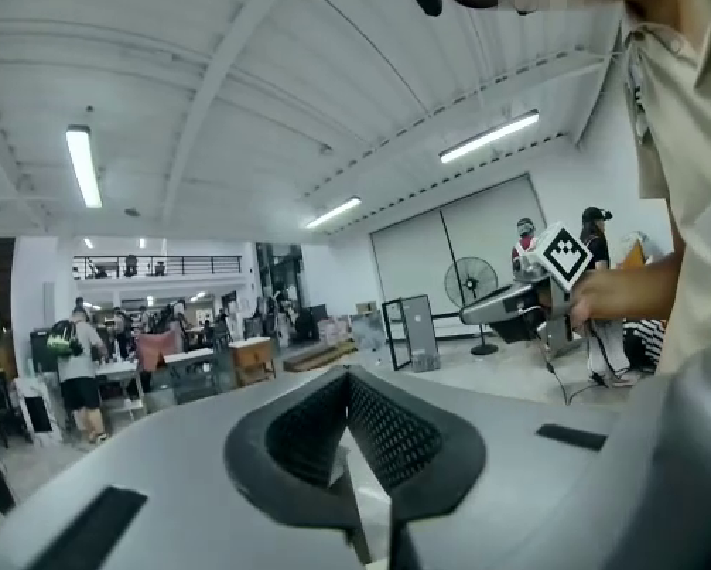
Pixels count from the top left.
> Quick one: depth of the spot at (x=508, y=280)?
131.6 in or so.
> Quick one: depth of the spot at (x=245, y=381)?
126.6 in or so.
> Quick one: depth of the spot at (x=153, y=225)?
94.6 in or so.
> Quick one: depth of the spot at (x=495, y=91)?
53.7 in or so.
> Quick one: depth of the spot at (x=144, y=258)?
139.7 in or so.
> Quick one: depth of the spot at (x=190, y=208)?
98.5 in or so.
